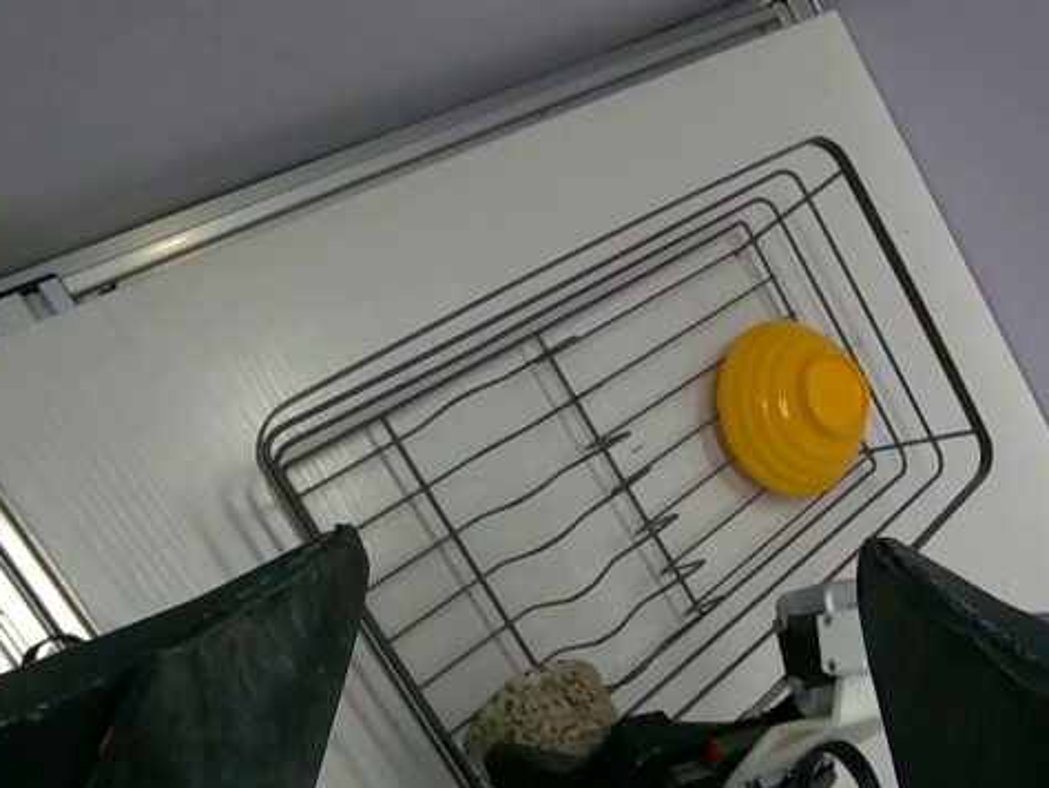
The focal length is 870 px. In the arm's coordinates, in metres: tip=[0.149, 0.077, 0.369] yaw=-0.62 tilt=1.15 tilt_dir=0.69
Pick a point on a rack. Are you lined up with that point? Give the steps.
Rack: pixel (541, 488)
Going straight down, the gripper lands at: (282, 593)
Gap right in the picture ≈ 0.143 m
Gap up in the picture ≈ 0.069 m
Picture right, in the arm's axes = (cos(yaw), sin(yaw)) = (cos(-0.62), sin(-0.62)) = (0.814, -0.581)
Picture up, in the arm's axes = (-sin(yaw), cos(yaw)) = (0.581, 0.814)
Move = gap right × picture right + gap up × picture up = 0.143 × (0.814, -0.581) + 0.069 × (0.581, 0.814) = (0.156, -0.027) m
Goal = tip + move = (0.149, 0.077) + (0.156, -0.027) = (0.305, 0.050) m
Distance to move = √(0.156² + (-0.027)²) = 0.158 m
Lined up (within 0.02 m)? 0.158 ≥ 0.02, so no
